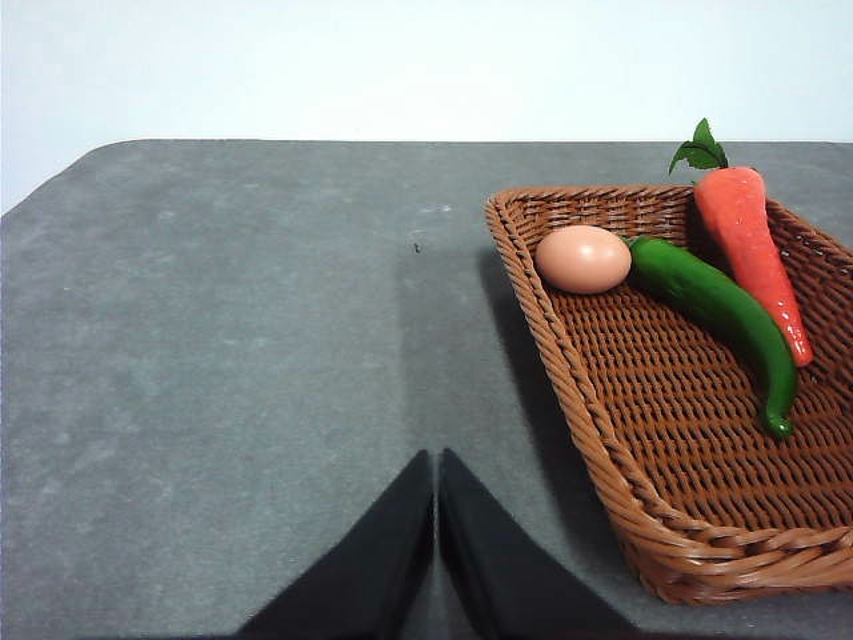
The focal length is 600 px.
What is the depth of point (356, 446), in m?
0.29
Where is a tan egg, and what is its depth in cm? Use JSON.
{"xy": [583, 259], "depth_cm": 37.9}
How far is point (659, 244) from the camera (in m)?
0.39
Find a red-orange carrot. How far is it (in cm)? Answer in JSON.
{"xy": [753, 247], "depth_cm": 36.5}
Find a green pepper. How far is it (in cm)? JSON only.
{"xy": [720, 314], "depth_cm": 34.8}
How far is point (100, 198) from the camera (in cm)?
55.1
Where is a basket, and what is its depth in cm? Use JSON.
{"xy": [667, 440], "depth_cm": 28.5}
